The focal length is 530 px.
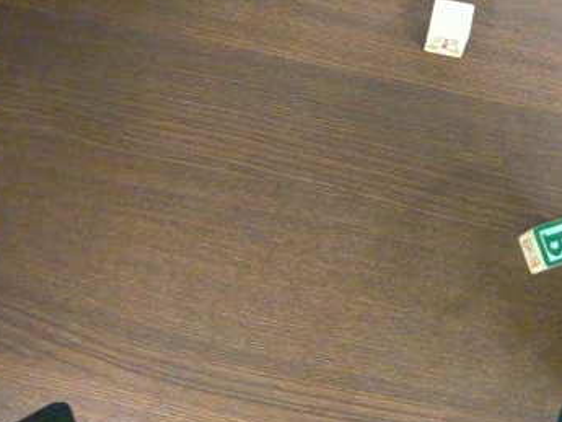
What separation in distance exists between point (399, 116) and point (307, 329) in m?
0.183

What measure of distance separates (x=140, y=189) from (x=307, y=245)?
13.8 centimetres

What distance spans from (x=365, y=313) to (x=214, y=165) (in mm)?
165

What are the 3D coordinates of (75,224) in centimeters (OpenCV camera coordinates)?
(-15.6, 1.1, 42.8)

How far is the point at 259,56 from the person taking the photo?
1.475 ft

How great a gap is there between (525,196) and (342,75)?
0.573ft

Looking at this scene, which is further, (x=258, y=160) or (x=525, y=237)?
(x=258, y=160)

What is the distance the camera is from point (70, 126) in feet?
1.482

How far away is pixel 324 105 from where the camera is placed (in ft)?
1.412

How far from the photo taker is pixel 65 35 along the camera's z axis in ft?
1.564

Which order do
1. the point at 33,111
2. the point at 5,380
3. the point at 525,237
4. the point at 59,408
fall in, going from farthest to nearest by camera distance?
the point at 33,111
the point at 5,380
the point at 525,237
the point at 59,408

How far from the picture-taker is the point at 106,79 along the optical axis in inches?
18.13

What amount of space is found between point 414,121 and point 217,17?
189 millimetres

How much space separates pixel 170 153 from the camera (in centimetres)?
43.5

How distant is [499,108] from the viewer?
0.412 metres

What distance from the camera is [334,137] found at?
422 millimetres

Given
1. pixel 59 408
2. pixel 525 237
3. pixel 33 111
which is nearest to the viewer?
pixel 59 408

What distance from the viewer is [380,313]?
380 mm

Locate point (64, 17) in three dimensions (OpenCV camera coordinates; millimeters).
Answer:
(-182, -164, 482)

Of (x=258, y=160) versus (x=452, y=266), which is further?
(x=258, y=160)

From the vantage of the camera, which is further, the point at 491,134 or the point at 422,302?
the point at 491,134

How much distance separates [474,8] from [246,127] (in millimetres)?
217

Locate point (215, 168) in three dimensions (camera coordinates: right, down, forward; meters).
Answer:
(-0.050, -0.033, 0.427)
